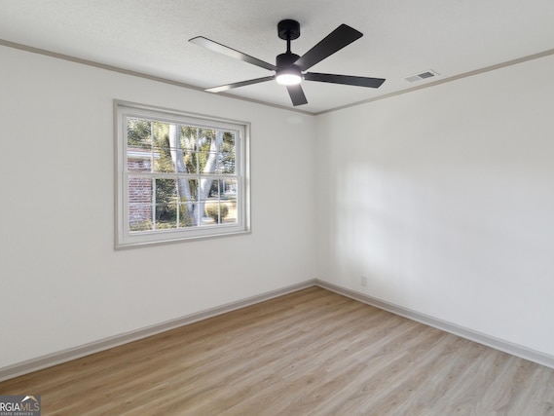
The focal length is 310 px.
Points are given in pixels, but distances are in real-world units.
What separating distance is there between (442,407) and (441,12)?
2609 millimetres

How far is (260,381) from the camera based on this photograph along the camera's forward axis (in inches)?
93.9

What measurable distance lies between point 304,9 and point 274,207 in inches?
101

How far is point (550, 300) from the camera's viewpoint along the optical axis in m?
2.45

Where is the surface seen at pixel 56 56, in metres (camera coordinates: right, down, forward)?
(-1.81, -1.25, 2.61)

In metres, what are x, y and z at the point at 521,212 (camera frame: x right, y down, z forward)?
(2.14, 0.04, 2.60)

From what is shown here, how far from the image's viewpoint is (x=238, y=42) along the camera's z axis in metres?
2.35

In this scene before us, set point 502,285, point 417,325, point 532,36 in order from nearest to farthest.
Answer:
point 532,36
point 502,285
point 417,325

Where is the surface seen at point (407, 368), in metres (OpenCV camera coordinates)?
(1.08, 1.32, 2.49)

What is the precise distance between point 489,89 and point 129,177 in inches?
138

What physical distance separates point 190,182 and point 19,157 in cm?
145

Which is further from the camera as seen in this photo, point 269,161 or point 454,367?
point 269,161

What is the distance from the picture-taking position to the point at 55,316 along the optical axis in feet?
8.70

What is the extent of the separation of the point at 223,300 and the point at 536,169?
337 cm

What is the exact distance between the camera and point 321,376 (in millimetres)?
2416

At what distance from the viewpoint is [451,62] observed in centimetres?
266

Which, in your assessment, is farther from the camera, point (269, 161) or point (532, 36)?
point (269, 161)

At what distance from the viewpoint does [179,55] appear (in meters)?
2.59

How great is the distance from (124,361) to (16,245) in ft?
4.15

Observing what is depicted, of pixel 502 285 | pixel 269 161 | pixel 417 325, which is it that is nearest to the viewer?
pixel 502 285

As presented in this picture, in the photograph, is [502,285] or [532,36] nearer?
[532,36]

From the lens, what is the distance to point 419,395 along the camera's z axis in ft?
7.15

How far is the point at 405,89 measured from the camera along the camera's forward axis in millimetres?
3356
